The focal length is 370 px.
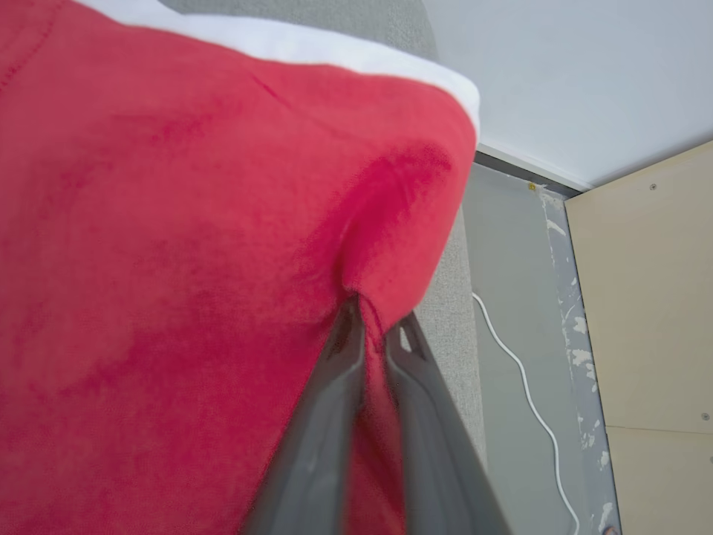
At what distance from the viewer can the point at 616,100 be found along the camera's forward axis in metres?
0.594

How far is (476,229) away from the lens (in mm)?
752

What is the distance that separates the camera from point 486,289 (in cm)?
71.4

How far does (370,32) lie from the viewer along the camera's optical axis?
26.1cm

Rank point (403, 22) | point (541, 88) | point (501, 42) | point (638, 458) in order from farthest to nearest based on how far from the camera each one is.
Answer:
point (638, 458), point (541, 88), point (501, 42), point (403, 22)

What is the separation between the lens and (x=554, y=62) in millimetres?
529

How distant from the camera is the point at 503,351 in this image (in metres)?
0.687

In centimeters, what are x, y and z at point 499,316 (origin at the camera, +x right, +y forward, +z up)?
(29.2, 70.8, -9.8)

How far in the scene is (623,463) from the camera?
70.9 cm

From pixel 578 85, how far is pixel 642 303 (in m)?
0.485

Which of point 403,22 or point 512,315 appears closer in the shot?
point 403,22

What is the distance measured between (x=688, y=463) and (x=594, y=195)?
2.030 ft

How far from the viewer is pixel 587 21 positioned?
0.468 meters

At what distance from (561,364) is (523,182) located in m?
0.445

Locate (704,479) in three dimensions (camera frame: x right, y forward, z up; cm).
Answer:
(65.5, 57.0, -39.8)

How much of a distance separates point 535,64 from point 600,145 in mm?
296

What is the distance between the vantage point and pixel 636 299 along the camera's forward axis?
0.736 m

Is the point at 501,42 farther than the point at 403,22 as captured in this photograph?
Yes

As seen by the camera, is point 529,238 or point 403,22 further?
point 529,238

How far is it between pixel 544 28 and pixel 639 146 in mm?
411

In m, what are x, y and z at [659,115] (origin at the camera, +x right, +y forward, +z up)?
(0.562, 0.626, 0.285)

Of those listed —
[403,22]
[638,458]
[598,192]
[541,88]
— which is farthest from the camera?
[598,192]

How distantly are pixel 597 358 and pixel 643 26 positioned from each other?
0.659 metres
